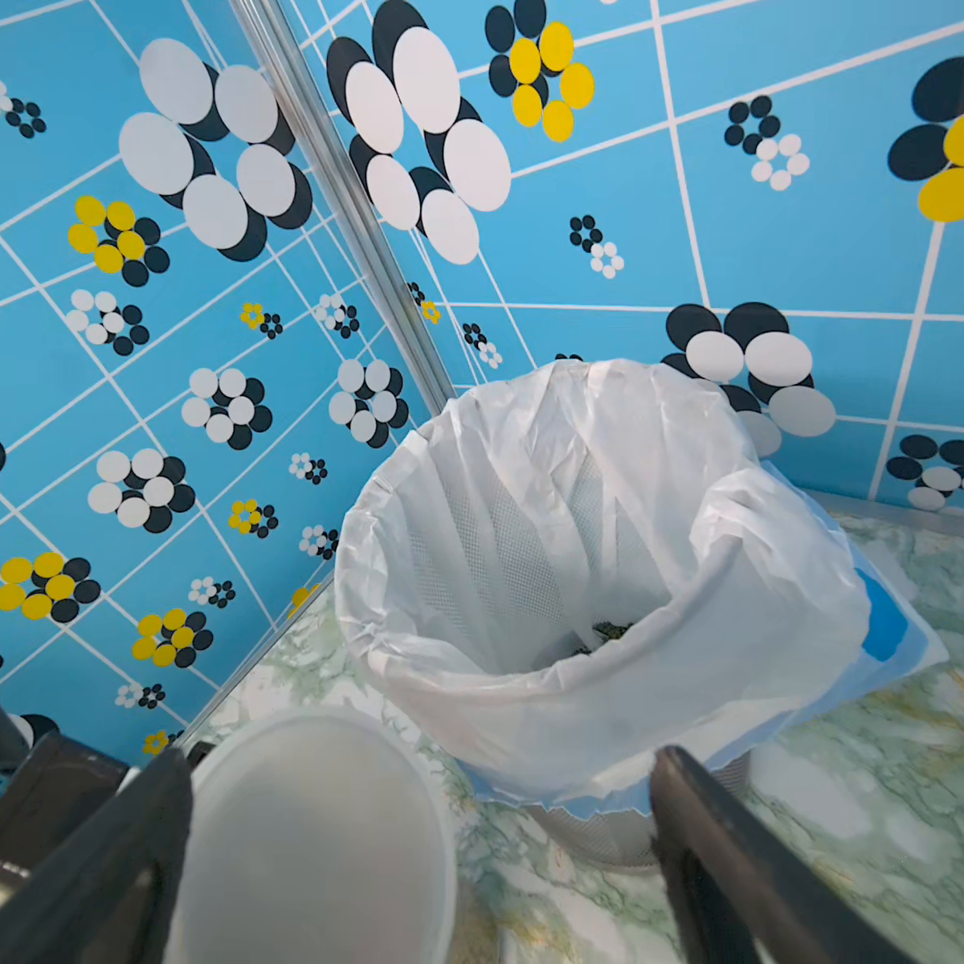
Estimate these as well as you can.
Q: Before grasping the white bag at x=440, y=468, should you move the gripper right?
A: yes
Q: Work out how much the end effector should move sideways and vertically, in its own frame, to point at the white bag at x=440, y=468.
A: 0.9 inches right, then 3.5 inches down
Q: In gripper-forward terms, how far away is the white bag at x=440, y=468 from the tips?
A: 11.6 inches
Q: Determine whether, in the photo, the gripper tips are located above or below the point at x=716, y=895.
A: above
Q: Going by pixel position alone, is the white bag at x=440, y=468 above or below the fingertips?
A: above
